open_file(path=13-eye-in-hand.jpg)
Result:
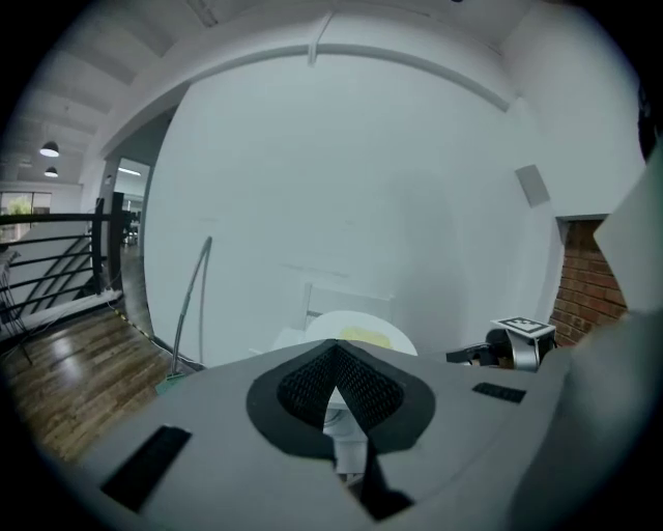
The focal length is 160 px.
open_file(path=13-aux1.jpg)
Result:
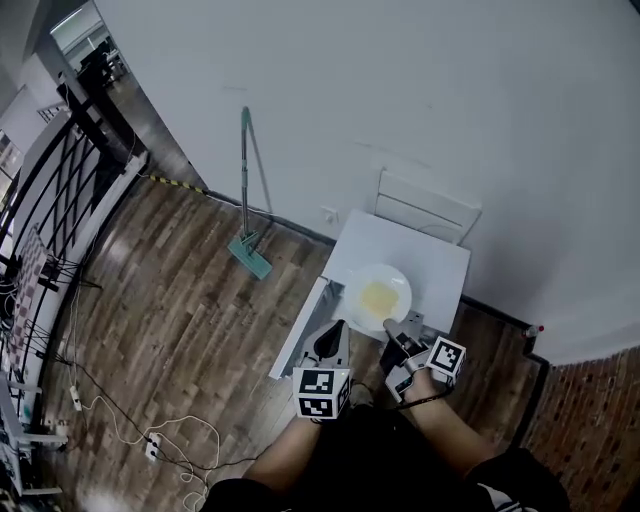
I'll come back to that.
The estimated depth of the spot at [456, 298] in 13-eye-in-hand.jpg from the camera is 579 millimetres.
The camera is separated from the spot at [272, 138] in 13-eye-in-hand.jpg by 547 millimetres.
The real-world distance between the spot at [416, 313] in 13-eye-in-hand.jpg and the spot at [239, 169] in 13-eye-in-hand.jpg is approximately 995 millimetres.
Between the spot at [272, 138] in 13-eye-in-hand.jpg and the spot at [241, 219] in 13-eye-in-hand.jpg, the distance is 381 millimetres.
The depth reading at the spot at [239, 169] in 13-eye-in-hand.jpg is 573 millimetres.
